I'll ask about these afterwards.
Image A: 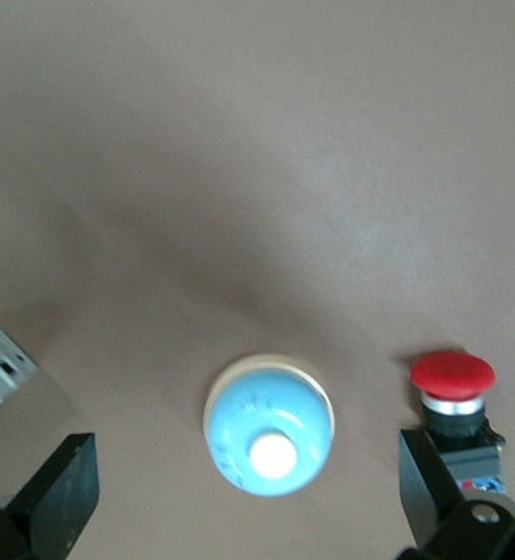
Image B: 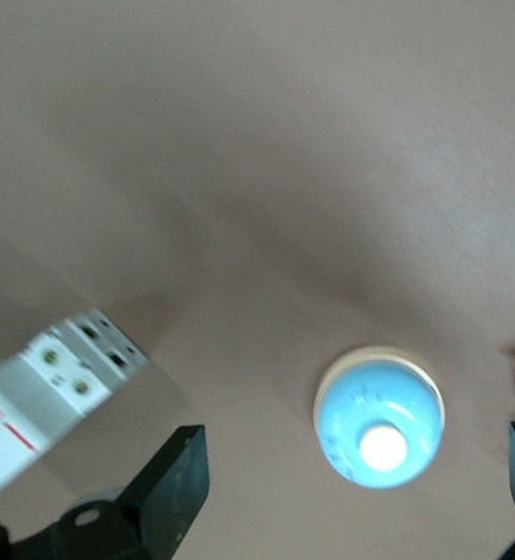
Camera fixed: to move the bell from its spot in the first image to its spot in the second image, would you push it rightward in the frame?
yes
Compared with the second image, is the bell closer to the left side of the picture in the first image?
yes
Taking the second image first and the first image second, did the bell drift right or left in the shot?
left
